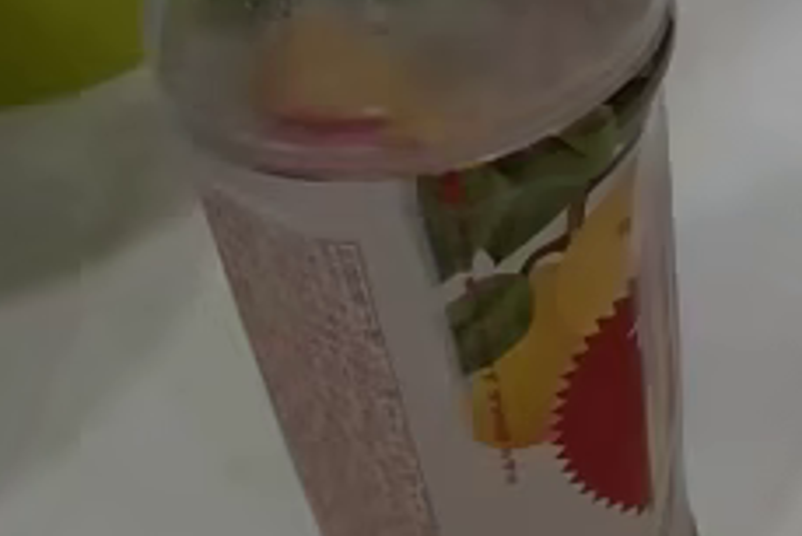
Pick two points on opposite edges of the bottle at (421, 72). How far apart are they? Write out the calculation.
Actual span ≈ 6.2 cm
Opposite edges: (161, 84), (665, 61)
Apparent span = √((665 - 161)² + (84 - 61)²) = 505 px
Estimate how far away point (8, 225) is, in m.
0.393
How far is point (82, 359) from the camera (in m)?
0.348
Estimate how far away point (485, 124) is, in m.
0.157
